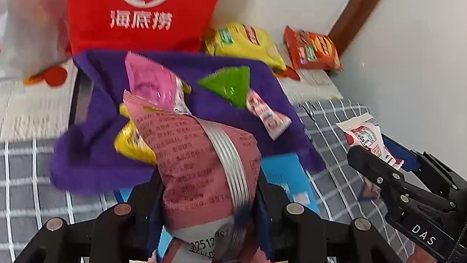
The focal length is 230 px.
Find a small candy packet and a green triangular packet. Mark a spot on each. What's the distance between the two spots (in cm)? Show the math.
Small candy packet: at (268, 115), depth ≈ 35.0 cm
Green triangular packet: at (229, 83), depth ≈ 36.7 cm
Offset in the image plane ≈ 7.8 cm
Depth offset = 36.7 - 35.0 = 1.7 cm
Distance = √(offset in the image plane² + depth offset²) = √(7.8² + 1.7²) = 8.0 cm
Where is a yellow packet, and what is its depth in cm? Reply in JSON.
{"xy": [133, 146], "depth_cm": 25.5}
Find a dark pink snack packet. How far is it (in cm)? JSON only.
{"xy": [201, 165], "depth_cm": 9.1}
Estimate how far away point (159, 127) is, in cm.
10.1
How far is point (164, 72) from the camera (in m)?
0.303
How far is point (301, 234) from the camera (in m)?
0.062
